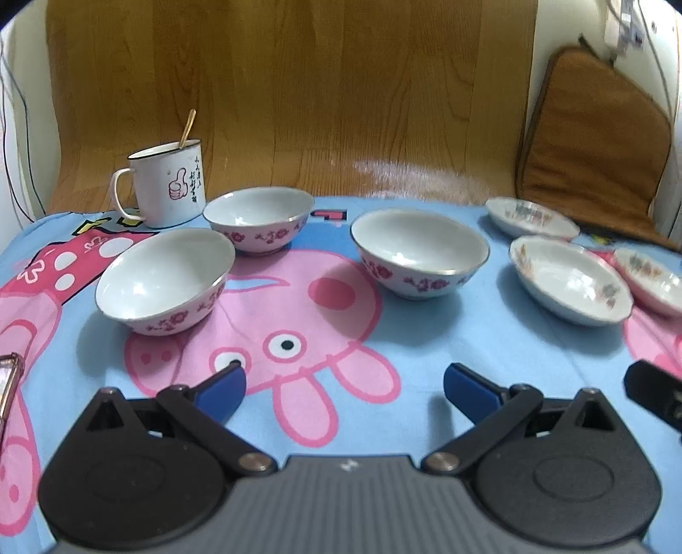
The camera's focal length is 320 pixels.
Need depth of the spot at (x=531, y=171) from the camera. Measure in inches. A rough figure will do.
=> 16 in.
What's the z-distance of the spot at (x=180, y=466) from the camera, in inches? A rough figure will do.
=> 2 in.
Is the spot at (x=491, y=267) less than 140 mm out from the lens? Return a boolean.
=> False
